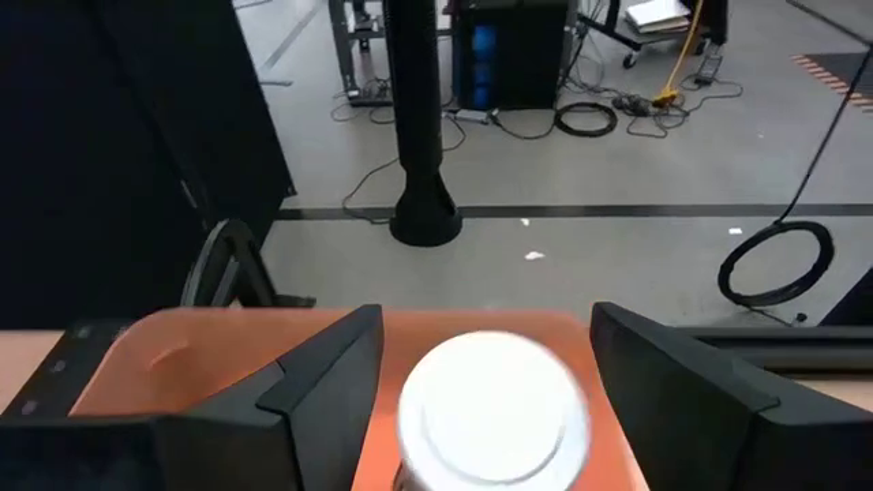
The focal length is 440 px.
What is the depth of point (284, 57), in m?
2.75
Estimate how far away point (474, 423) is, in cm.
10.1
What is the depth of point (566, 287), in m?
1.35
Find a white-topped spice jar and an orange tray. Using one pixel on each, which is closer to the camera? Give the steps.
White-topped spice jar: pixel (493, 408), depth ≈ 10.3 cm
Orange tray: pixel (179, 362), depth ≈ 18.4 cm
Compare the depths: 10.3 < 18.4
Answer: white-topped spice jar
